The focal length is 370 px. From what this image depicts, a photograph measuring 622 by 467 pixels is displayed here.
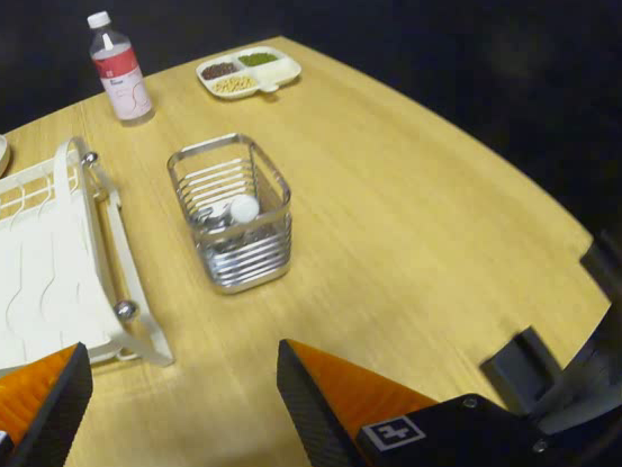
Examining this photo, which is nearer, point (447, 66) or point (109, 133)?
point (109, 133)

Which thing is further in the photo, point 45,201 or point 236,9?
point 236,9

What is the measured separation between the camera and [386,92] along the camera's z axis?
1.652 ft

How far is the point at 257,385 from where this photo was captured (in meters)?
0.231

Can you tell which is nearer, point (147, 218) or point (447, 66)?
point (147, 218)

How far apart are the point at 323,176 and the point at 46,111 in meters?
0.607

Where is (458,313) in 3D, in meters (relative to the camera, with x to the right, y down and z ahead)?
(0.120, 0.070, 0.266)

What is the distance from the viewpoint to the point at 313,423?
104mm

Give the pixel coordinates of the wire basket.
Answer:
(232, 226)

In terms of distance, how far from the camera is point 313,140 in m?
0.432

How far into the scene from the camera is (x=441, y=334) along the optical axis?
0.254 m

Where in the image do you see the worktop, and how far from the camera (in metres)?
(404, 254), 0.310 metres

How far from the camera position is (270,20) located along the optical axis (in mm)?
684

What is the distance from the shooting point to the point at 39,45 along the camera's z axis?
0.459 m

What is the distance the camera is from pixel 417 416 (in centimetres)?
8.8

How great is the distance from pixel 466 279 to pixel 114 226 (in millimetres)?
333

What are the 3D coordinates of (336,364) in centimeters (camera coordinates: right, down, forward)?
(1.3, 5.4, 12.9)

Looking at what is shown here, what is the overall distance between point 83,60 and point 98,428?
710mm

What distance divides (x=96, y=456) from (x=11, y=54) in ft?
2.451
